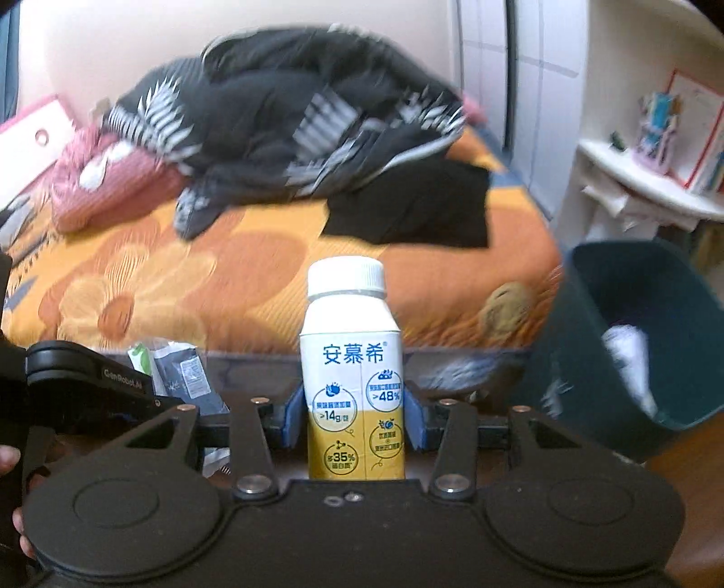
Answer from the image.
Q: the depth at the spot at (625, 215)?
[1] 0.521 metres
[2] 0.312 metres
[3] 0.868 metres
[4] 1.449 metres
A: 1
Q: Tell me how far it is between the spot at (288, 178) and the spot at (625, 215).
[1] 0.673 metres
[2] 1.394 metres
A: 1
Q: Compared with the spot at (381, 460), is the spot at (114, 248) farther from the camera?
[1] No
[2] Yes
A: 2
